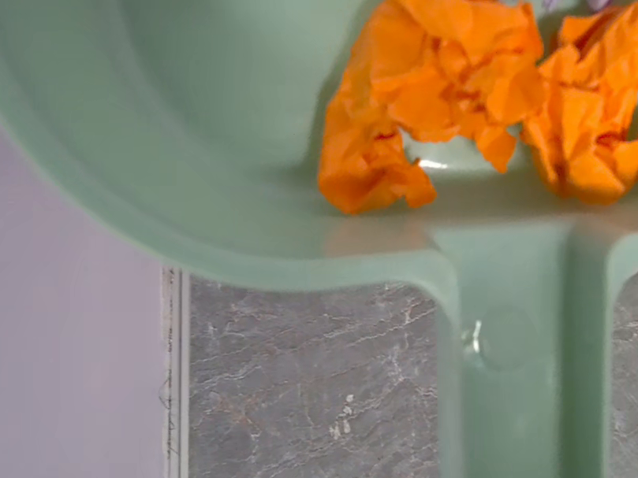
### Is the spot at (583, 433) farther from the camera than the spot at (320, 431)?
no

### how far the spot at (568, 101) from the spot at (203, 397)
~482 millimeters

### Depth estimate for the spot at (239, 416), please.
~502 millimeters

### Which sits further from the lens, the spot at (568, 101) or the spot at (117, 460)?
the spot at (117, 460)

### Based on this photo, what's the distance between the spot at (117, 460) and the spot at (583, 433)?
~535 millimeters

### Can you tell how far the spot at (211, 351) is from the camera?
~527 millimeters

### How far into the scene is the spot at (203, 397), counting from the camera?
~524 millimeters

### Quick check: how far is the spot at (239, 416) from the spot at (320, 431)?
~82 millimeters

